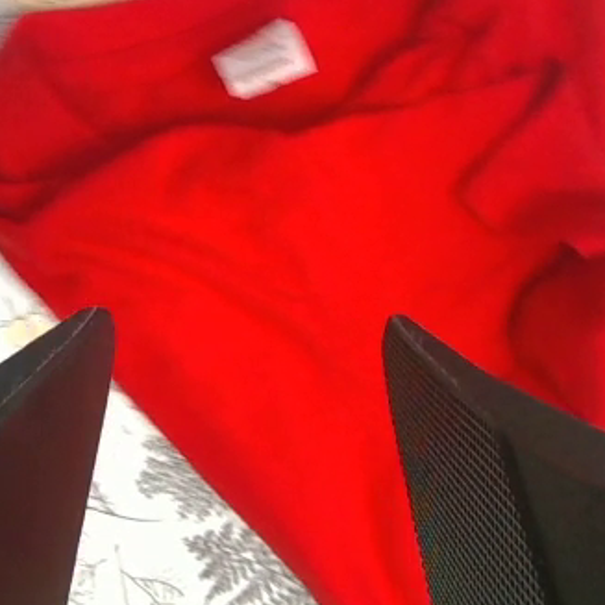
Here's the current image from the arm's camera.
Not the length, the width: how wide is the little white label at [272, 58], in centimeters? 1.7 centimeters
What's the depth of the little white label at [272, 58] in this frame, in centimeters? 22.6 centimeters
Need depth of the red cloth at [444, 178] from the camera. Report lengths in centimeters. 27.8 centimeters
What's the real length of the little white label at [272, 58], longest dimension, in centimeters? 2.8 centimeters
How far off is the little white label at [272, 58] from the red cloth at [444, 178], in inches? 3.6 inches
